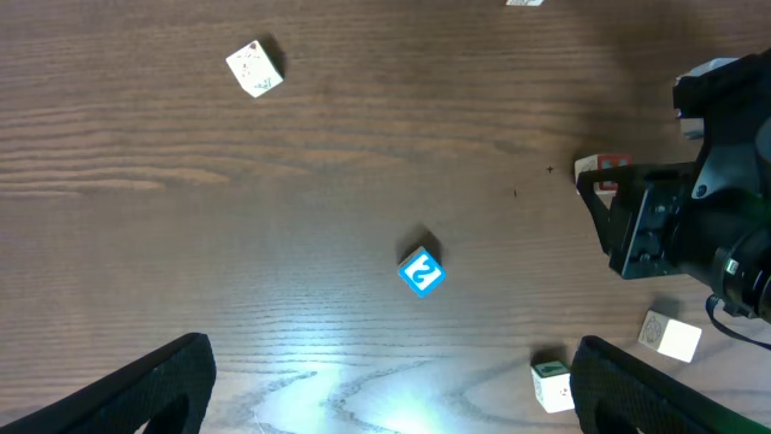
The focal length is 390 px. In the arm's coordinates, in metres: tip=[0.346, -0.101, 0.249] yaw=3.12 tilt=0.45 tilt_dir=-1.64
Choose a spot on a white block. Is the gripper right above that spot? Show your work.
White block: at (670, 336)
Going straight down, the gripper lands at: (380, 252)
Gap right in the picture ≈ 0.247 m
Gap up in the picture ≈ -0.067 m
Picture right, in the arm's axes = (cos(yaw), sin(yaw)) = (cos(3.12), sin(3.12)) = (-1.000, 0.022)
Picture up, in the arm's axes = (-sin(yaw), cos(yaw)) = (-0.022, -1.000)
Move = gap right × picture right + gap up × picture up = 0.247 × (-1.000, 0.022) + (-0.067) × (-0.022, -1.000) = (-0.246, 0.072) m
Target = tip + move = (0.346, -0.101) + (-0.246, 0.072) = (0.100, -0.029) m
Length of the move = √((-0.246)² + 0.072²) = 0.256 m
Lined up (within 0.02 m)? 0.256 ≥ 0.02, so no
